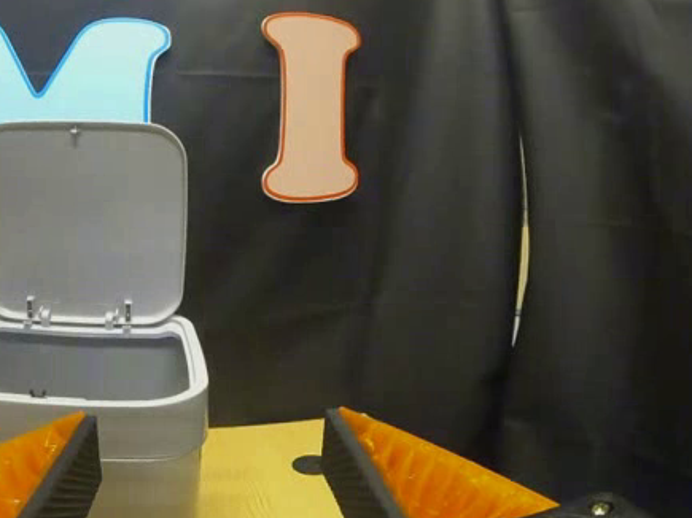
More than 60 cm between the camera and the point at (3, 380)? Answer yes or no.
No.
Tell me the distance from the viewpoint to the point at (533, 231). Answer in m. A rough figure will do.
About 0.75 m.
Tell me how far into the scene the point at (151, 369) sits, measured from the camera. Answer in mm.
About 426 mm.
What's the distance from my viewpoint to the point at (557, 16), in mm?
About 662 mm.
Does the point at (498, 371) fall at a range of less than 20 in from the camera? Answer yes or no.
No.
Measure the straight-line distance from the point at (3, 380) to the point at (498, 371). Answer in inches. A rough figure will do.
About 29 in.
